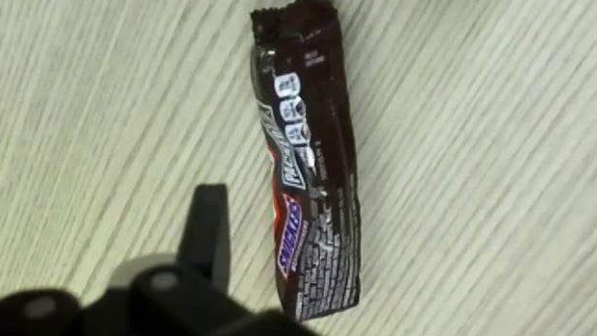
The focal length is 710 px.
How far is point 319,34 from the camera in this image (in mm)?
231

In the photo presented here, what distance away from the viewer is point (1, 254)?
31.0 centimetres

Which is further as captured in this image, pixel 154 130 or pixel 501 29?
pixel 154 130

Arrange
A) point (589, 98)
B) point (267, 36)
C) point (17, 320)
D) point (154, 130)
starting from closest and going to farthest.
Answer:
point (17, 320) → point (267, 36) → point (589, 98) → point (154, 130)

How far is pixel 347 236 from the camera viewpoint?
0.26m

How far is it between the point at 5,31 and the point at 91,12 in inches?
1.43

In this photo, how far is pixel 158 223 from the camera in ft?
0.96

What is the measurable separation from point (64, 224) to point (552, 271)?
20.1cm

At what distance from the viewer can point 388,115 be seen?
26.5 centimetres

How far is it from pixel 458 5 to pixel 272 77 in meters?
0.07

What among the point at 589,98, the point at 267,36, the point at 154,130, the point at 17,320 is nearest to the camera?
the point at 17,320

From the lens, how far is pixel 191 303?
111 millimetres

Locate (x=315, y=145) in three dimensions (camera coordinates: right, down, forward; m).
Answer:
(0.006, -0.008, 0.242)

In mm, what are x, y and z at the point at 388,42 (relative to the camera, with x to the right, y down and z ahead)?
(33, -46, 254)

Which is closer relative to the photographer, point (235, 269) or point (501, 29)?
point (501, 29)

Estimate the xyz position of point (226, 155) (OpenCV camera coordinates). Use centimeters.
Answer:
(-2.9, -0.5, 27.8)

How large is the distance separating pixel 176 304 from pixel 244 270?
18.8 cm

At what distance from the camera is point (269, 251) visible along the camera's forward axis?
29.3cm

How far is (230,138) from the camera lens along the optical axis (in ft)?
0.90

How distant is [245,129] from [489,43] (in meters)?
0.10

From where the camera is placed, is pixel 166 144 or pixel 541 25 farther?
pixel 166 144

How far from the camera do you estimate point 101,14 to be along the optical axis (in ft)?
0.86

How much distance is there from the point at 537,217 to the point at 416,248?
0.05 m
